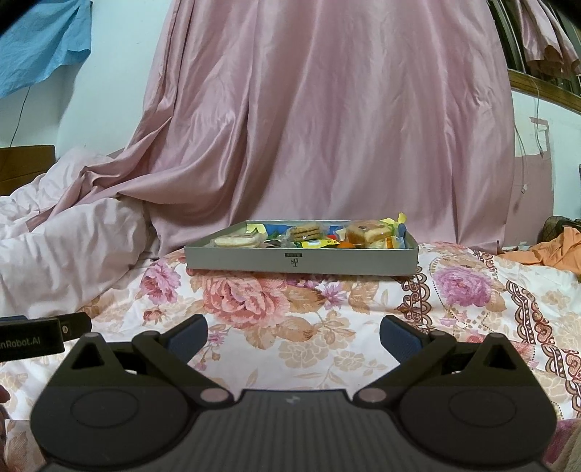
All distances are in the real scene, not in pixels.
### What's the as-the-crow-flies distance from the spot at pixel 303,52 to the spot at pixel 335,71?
12.3 cm

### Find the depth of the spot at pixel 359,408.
5.1 cm

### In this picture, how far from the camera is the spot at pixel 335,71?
59.0 cm

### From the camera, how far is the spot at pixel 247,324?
36.3 cm

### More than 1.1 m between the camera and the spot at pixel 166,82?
nope

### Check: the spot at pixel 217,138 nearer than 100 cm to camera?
yep

